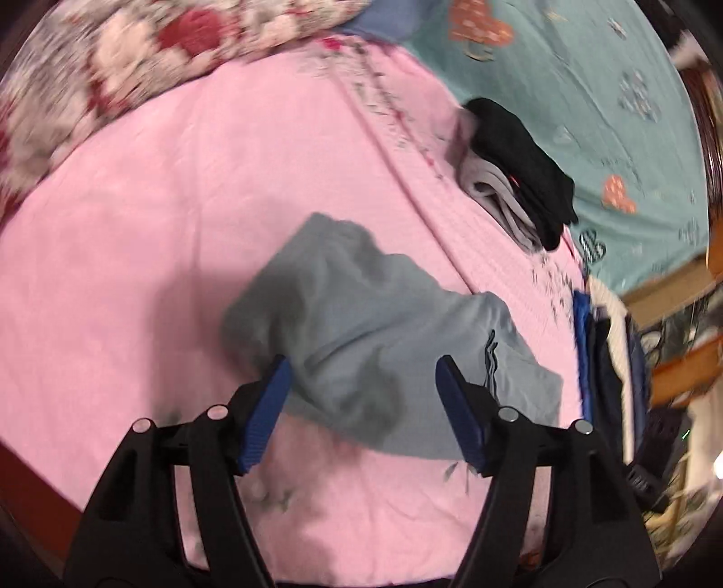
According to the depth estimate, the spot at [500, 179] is 14 in from the camera.
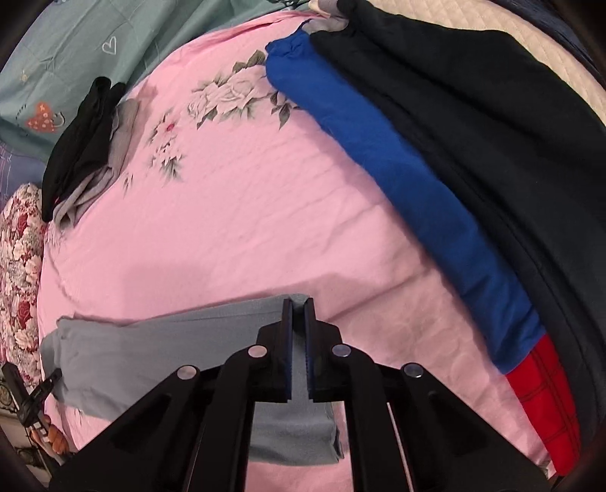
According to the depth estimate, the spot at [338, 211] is 7 in from the camera.
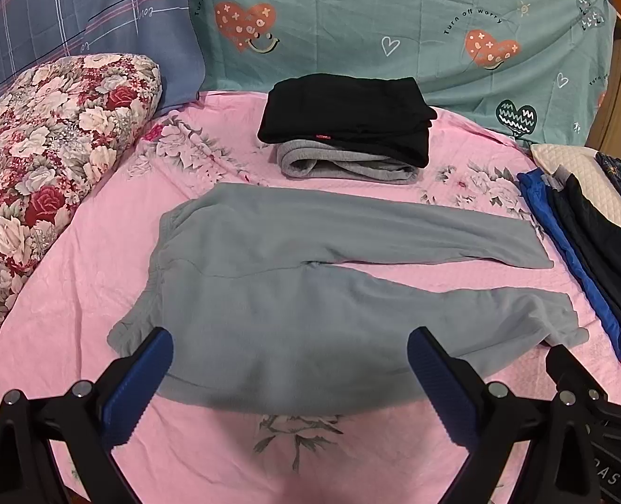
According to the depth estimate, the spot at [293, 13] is 19 in from the camera.
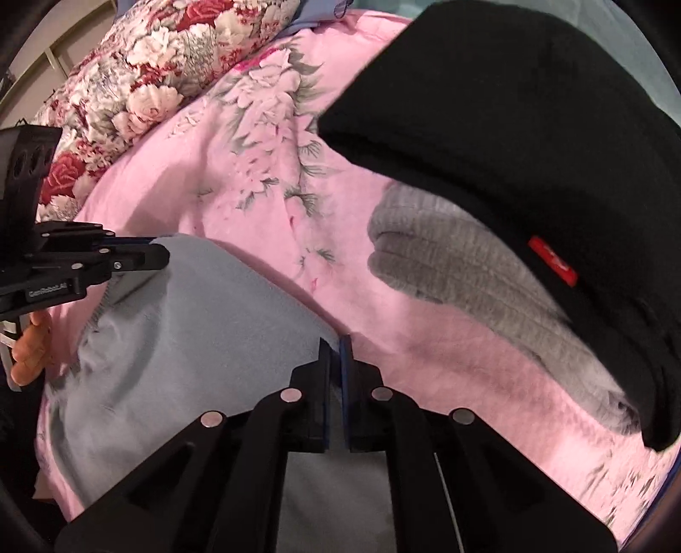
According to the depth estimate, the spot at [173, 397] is 5 in from the camera.
